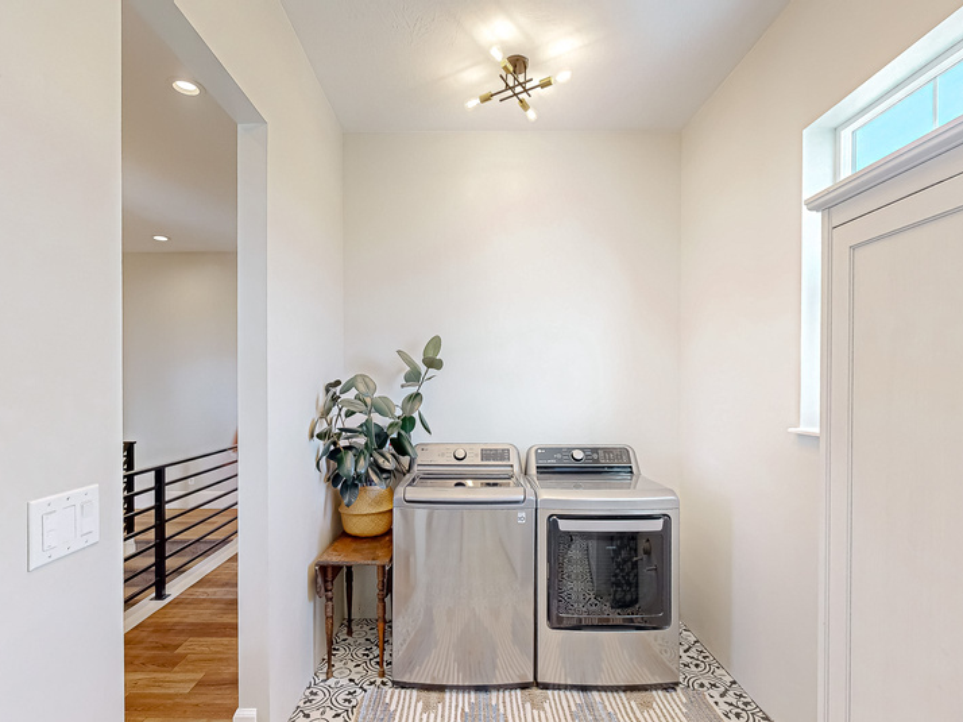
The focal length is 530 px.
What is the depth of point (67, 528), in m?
0.880
